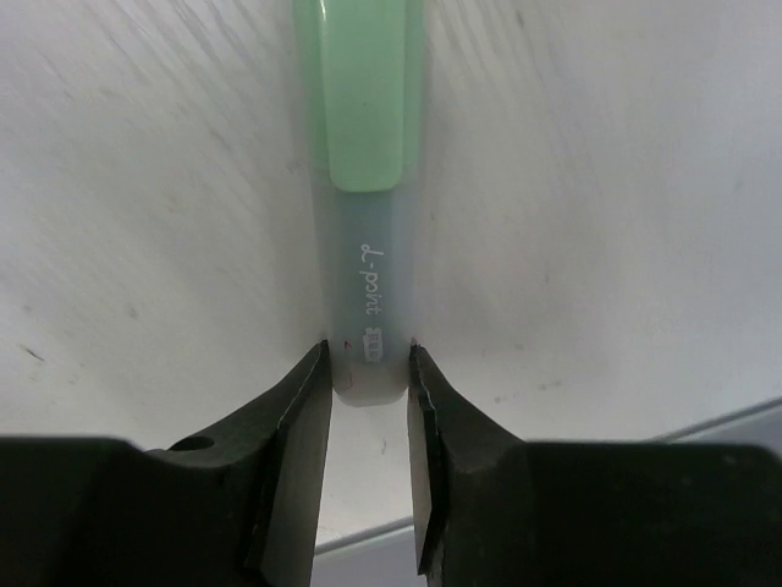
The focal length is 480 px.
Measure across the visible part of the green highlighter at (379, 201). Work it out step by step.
True size ~ 2.4 cm
Opposite edges: (313, 201), (416, 201)
Size in pixels = 416 - 313 = 103 px
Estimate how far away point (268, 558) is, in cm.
7.1
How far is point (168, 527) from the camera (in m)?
0.044
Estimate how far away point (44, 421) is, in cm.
16.1
